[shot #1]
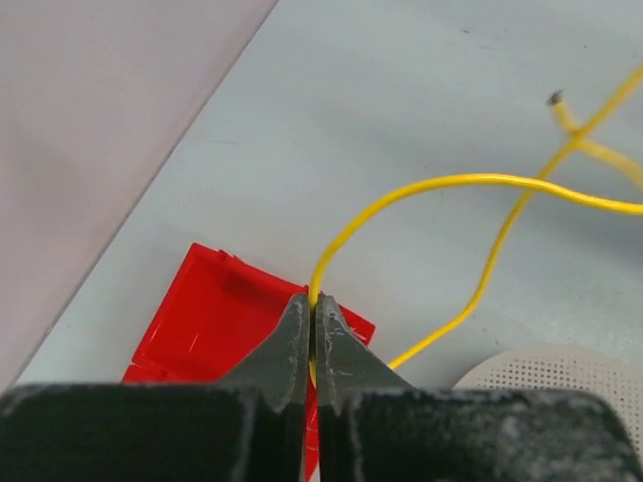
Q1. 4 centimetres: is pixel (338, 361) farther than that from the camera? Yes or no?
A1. Yes

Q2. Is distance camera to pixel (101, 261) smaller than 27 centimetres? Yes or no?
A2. No

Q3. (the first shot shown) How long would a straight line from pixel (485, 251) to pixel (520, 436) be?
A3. 44 centimetres

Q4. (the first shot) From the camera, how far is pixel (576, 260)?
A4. 43 centimetres

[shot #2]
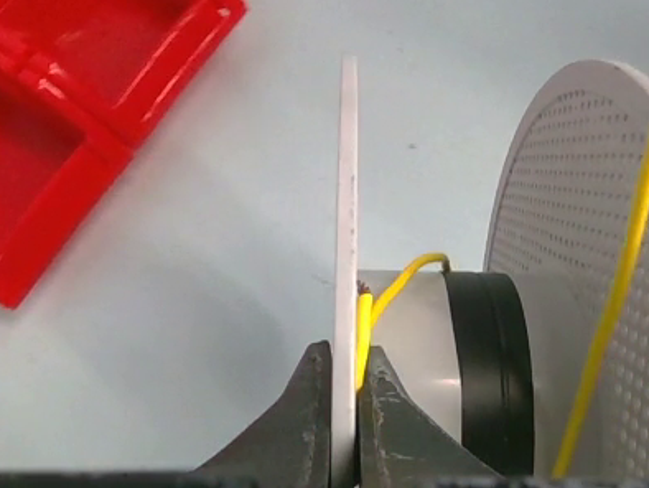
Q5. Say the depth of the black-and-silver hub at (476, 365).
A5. 16 centimetres

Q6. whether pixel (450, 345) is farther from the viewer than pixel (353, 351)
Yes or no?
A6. Yes

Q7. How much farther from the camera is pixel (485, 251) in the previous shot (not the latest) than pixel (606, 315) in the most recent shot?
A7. 30 centimetres

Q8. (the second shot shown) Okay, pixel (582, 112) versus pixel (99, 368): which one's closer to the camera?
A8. Pixel (582, 112)

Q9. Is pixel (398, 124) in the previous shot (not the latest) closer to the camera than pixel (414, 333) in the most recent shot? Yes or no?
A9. No

